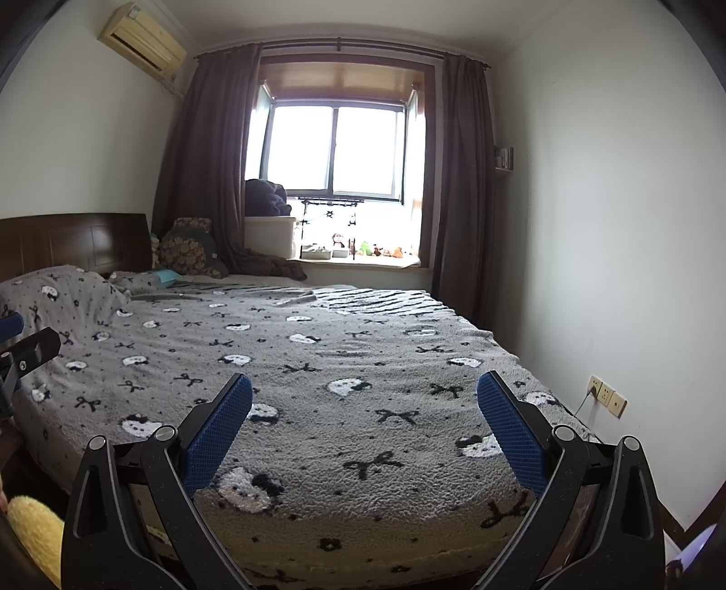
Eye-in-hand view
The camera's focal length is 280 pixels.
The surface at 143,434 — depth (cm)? 33.8cm
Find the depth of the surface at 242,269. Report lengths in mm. 1870mm
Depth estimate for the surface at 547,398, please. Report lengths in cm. 52.1cm
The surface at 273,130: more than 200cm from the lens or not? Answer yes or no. yes
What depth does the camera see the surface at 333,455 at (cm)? 38.4cm
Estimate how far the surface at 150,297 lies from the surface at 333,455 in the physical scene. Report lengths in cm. 127.6cm
